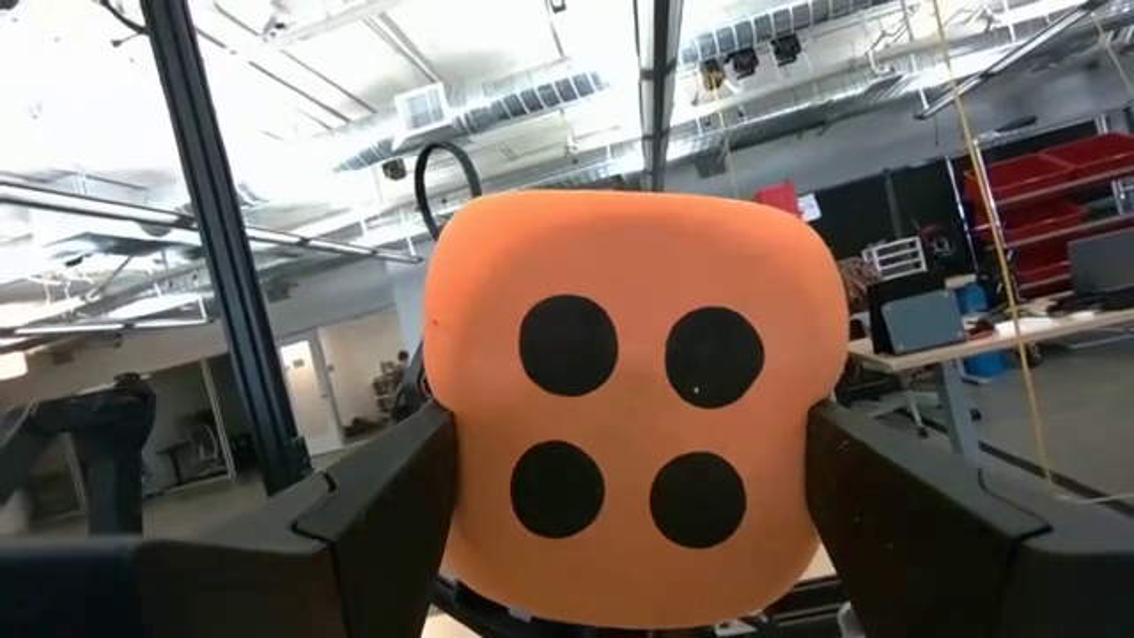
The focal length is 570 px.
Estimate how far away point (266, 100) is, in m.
3.355
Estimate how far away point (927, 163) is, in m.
4.594
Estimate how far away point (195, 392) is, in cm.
470.0
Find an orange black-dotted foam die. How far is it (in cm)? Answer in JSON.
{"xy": [635, 312], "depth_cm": 9.6}
